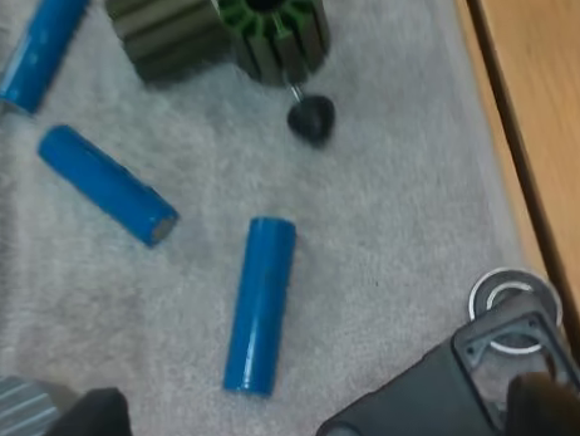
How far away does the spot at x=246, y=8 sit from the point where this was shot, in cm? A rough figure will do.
29 centimetres
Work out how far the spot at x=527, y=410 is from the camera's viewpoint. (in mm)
93 millimetres
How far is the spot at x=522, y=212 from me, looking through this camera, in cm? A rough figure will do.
29 centimetres
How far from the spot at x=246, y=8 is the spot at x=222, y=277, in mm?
104 millimetres
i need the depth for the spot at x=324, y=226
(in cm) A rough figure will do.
30 centimetres
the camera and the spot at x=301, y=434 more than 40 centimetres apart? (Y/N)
N
